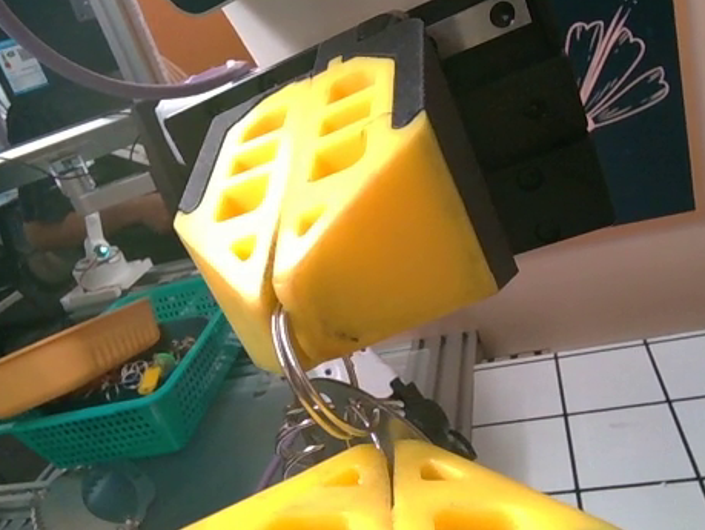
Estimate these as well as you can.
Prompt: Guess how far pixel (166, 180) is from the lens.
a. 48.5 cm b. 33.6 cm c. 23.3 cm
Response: a. 48.5 cm

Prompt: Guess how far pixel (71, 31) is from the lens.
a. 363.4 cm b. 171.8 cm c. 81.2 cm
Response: c. 81.2 cm

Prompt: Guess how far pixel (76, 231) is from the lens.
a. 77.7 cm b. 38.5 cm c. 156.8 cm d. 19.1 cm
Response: c. 156.8 cm

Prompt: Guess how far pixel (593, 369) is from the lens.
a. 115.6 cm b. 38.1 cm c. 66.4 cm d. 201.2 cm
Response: c. 66.4 cm

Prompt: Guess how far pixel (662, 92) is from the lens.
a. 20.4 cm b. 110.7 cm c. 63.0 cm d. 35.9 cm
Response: c. 63.0 cm

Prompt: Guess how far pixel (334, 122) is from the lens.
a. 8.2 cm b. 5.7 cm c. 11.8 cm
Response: c. 11.8 cm

